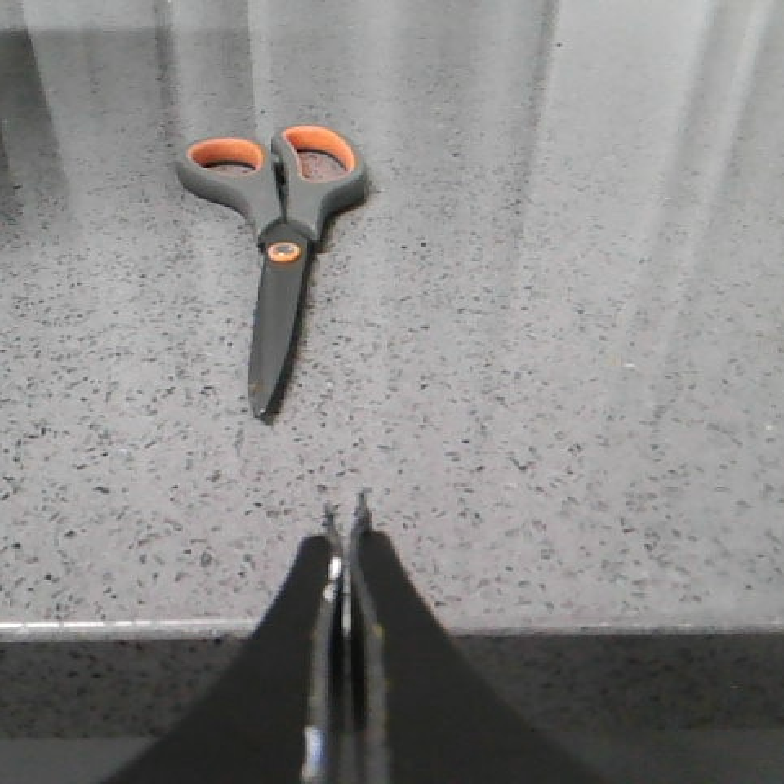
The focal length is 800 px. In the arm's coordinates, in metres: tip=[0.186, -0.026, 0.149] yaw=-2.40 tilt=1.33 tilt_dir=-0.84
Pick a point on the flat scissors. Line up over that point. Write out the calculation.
Flat scissors: pixel (275, 245)
Spot straight below the gripper: (349, 765)
Error right in the picture ≈ -0.021 m
Error up in the picture ≈ 0.178 m
Picture right, in the arm's axes = (cos(yaw), sin(yaw)) = (cos(-2.40), sin(-2.40)) = (-0.737, -0.675)
Picture up, in the arm's axes = (-sin(yaw), cos(yaw)) = (0.675, -0.737)
Move = error right × picture right + error up × picture up = -0.021 × (-0.737, -0.675) + 0.178 × (0.675, -0.737) = (0.136, -0.117) m
Target = tip + move = (0.186, -0.026) + (0.136, -0.117) = (0.322, -0.143) m
Length of the move = √(0.136² + (-0.117)²) = 0.179 m
Lined up before the move (within 0.02 m)? 0.179 ≥ 0.02, so no
